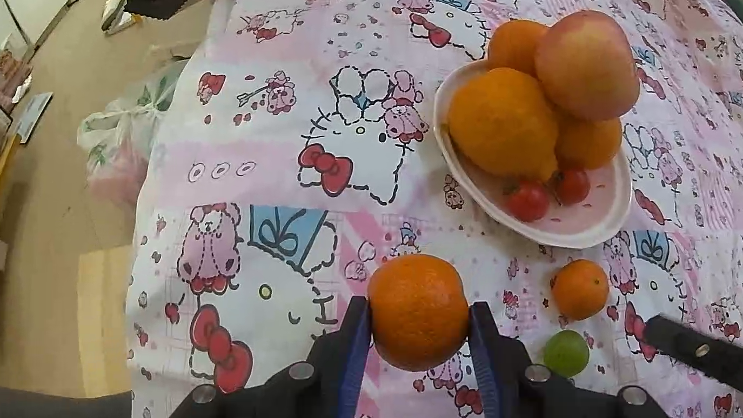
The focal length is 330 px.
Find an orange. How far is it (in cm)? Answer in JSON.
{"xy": [417, 302], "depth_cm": 10.8}
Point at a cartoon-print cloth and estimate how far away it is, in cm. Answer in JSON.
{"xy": [297, 170], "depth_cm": 22.1}
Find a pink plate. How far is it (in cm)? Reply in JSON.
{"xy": [594, 221], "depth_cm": 25.7}
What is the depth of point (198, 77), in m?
0.236
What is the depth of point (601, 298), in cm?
21.4
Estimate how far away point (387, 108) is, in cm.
26.5
